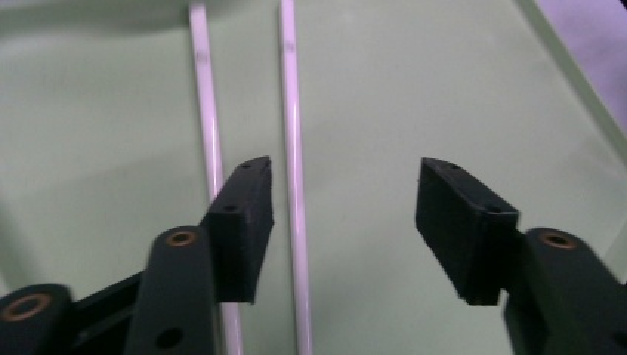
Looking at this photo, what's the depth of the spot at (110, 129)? 12.5 centimeters.
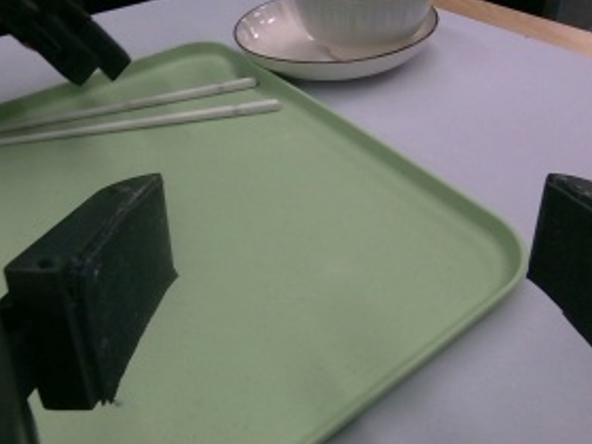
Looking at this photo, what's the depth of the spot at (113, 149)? 34.3 centimeters.
